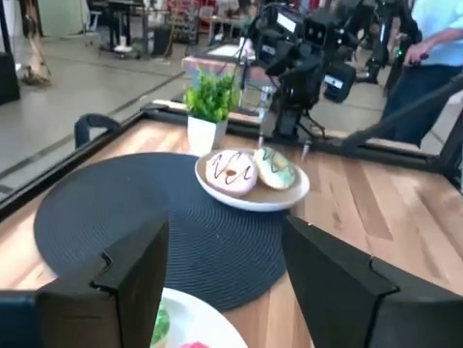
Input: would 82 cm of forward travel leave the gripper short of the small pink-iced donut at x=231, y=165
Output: No
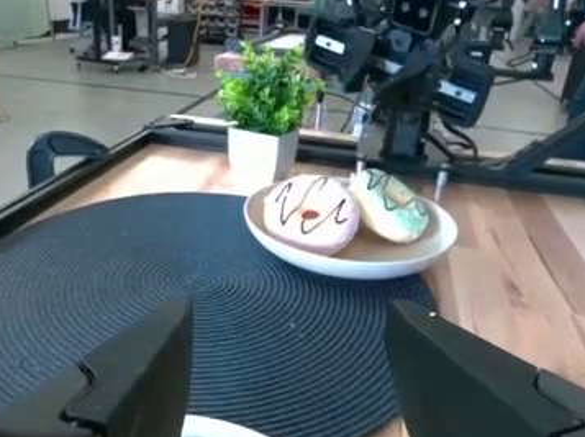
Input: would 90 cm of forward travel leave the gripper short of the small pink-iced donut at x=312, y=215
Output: No
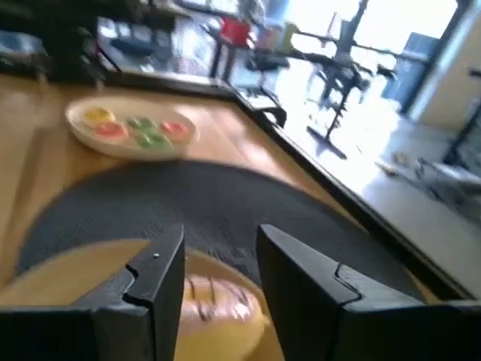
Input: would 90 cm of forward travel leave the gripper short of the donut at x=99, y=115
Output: No
